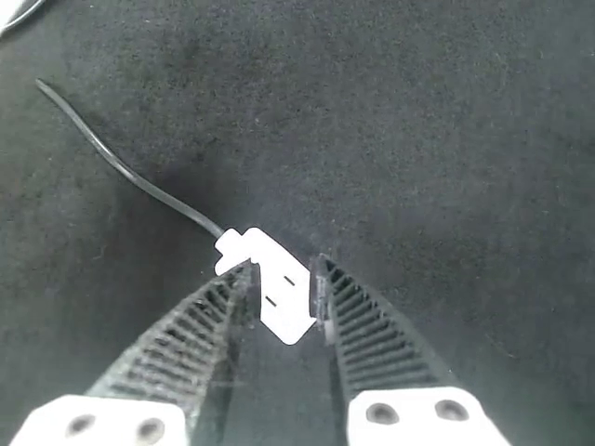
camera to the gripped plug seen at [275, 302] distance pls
178 mm

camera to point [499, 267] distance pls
201 mm

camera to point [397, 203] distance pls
207 mm

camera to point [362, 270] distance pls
202 mm

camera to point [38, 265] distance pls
204 mm

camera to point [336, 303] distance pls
112 mm

